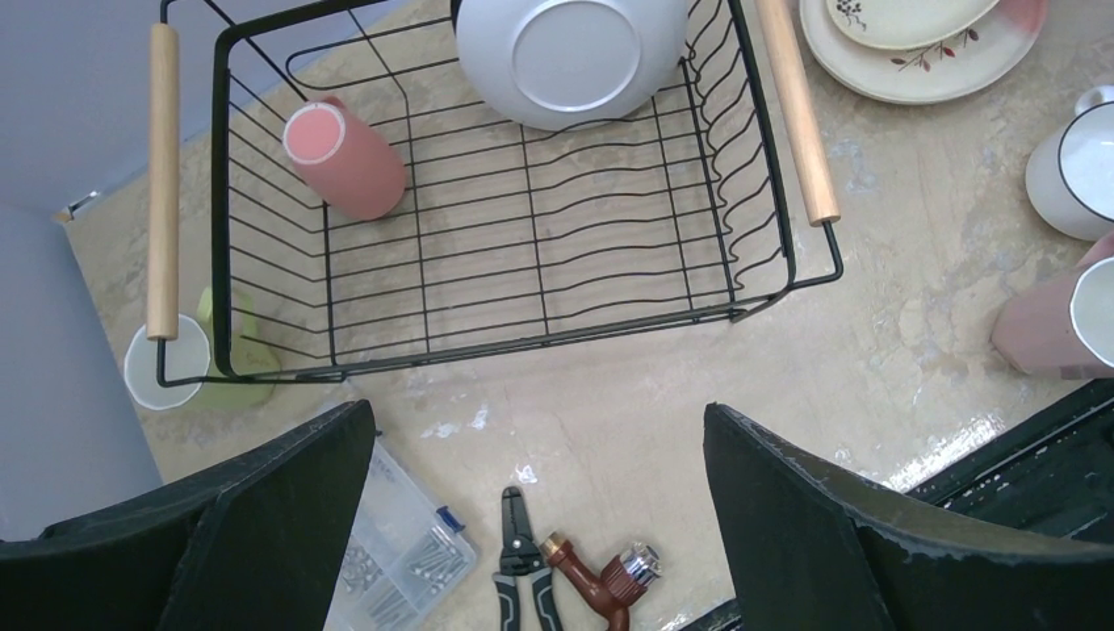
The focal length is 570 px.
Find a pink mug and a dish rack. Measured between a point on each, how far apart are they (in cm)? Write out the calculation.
Pink mug: at (350, 167), depth ≈ 49.5 cm
Dish rack: at (582, 233), depth ≈ 55.8 cm
Offset across the image ≈ 21.1 cm
Depth offset = 55.8 - 49.5 = 6.3 cm
Straight-line distance = √(offset across the image² + depth offset²) = √(21.1² + 6.3²) = 22.0 cm
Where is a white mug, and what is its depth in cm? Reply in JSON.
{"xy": [1069, 171], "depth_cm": 45.8}
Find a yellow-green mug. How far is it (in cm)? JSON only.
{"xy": [191, 362], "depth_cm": 46.2}
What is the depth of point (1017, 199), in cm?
50.7
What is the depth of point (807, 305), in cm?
51.9
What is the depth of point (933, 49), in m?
0.52
